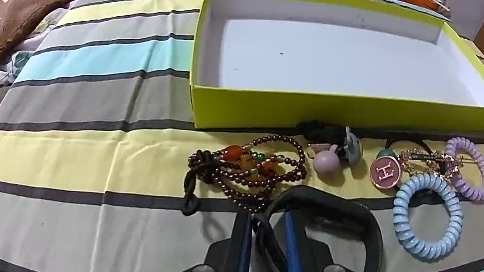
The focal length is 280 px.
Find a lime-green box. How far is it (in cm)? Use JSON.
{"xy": [279, 57], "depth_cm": 21.8}
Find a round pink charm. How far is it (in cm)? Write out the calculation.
Position in the image: (384, 171)
Edges: (385, 155), (385, 189)
Span in pixels = 189 - 155 = 34 px
True span: about 2.0 cm
Distance = focal length * true span / span in pixels = 280 * 2.0 / 34 = 16.5 cm
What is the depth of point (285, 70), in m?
0.208
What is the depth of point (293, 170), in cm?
15.2
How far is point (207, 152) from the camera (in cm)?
14.5
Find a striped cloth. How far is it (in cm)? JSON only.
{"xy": [71, 198], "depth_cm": 13.0}
